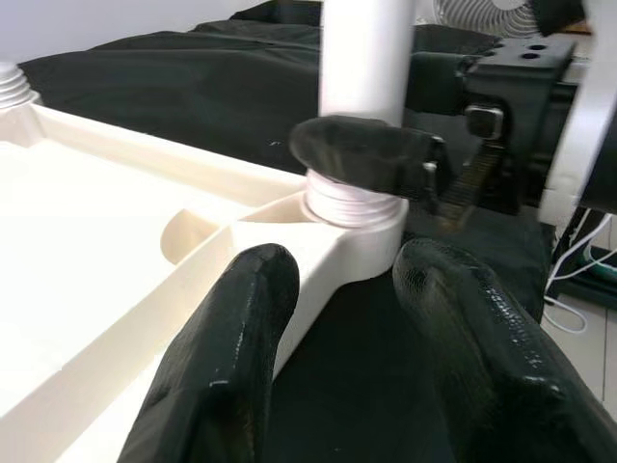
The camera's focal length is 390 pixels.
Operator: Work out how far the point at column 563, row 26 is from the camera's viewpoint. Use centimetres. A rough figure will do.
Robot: 13 cm.
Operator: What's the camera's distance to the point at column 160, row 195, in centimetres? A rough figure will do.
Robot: 24 cm.
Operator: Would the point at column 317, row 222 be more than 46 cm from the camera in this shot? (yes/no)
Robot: No.
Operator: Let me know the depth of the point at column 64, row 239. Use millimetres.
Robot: 206 mm.
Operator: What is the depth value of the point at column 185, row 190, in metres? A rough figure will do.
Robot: 0.24 m.
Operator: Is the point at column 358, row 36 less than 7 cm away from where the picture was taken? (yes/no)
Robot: No.
